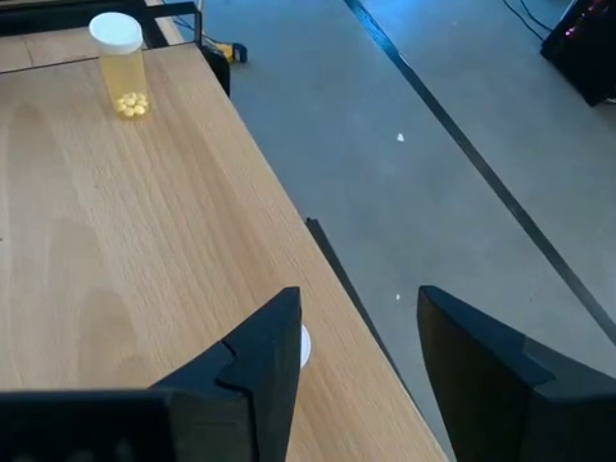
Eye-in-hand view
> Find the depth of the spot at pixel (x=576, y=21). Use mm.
approx. 2145 millimetres
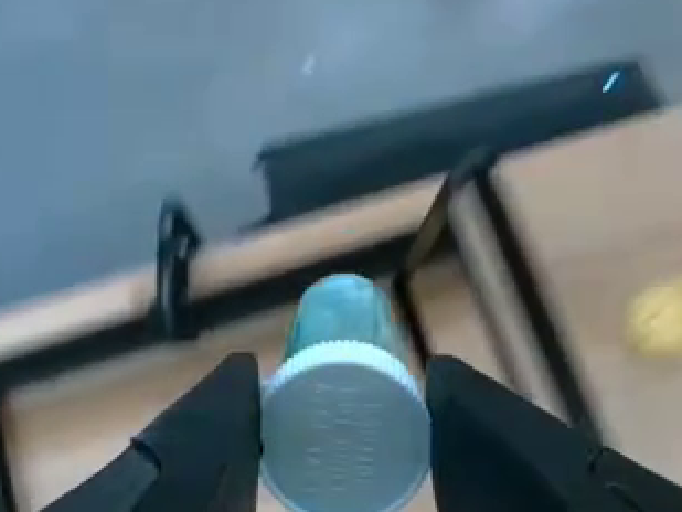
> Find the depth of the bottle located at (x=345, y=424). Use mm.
approx. 99 millimetres
